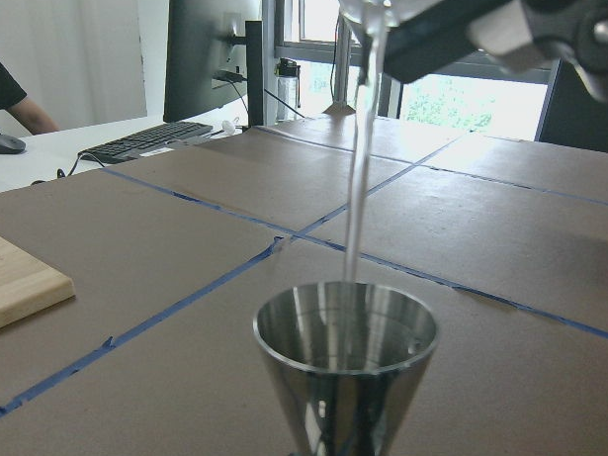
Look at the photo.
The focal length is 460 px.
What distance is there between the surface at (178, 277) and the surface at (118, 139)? 93.5 cm
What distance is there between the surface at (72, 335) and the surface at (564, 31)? 38.7 cm
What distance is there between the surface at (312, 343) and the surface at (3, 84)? 175.1 cm
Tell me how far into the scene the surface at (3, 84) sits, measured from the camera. 150.2 cm
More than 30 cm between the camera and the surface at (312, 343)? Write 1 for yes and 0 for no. 0
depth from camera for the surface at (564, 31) 10.2 cm
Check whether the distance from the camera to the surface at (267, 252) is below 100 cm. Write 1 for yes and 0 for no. 1
